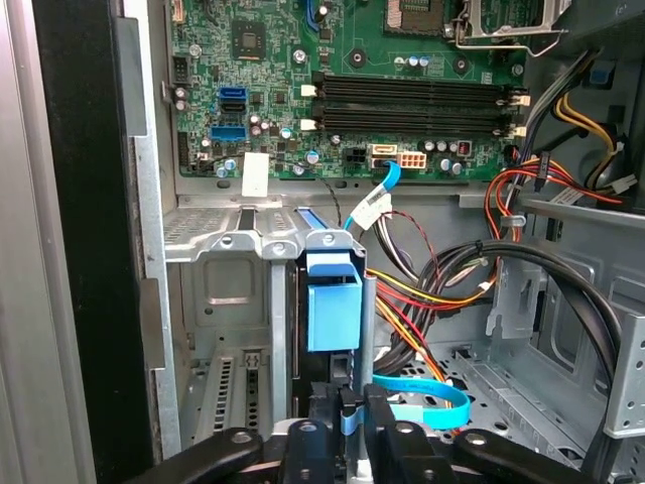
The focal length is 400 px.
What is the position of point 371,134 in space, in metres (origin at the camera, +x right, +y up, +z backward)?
(0.034, 0.079, -0.278)

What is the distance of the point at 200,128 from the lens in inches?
10.18

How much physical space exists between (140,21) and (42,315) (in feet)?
0.849

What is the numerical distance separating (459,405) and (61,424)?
11.81 inches

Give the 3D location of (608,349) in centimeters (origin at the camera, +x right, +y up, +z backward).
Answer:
(15.2, -5.4, -20.9)

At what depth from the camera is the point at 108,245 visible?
4.61 inches

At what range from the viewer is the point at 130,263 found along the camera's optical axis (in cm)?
12.0

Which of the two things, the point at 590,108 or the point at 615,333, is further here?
the point at 590,108

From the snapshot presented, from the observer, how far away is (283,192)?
0.938ft

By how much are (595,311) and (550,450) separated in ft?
0.271

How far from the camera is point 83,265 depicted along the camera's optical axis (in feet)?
0.384

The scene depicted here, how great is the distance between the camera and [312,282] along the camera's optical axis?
151mm

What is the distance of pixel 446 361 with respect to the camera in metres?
0.336

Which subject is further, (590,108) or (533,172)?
(590,108)

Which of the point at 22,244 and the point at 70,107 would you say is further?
the point at 22,244

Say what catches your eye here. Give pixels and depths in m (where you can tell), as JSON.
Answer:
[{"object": "low metal drive cage", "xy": [233, 243], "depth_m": 0.139}, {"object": "thin blue cable", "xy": [457, 414]}, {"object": "disk", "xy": [333, 314], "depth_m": 0.152}]

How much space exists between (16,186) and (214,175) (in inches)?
5.28

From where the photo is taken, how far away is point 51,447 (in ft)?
1.021
